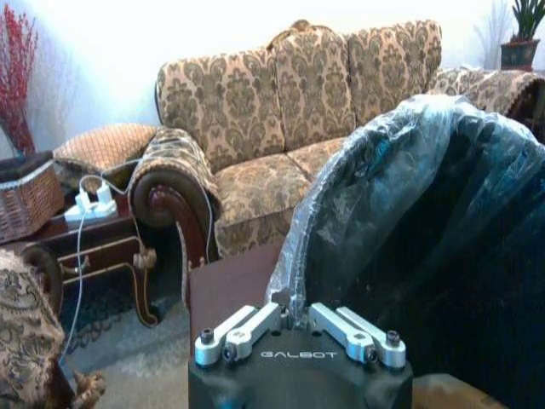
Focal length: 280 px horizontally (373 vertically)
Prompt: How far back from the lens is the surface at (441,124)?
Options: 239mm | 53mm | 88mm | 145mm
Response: 239mm

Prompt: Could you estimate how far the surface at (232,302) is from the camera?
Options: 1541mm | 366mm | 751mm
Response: 751mm

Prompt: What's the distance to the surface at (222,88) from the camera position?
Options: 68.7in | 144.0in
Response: 68.7in

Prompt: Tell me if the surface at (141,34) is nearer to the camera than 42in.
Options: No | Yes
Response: No

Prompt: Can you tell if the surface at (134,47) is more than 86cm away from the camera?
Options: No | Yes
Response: Yes

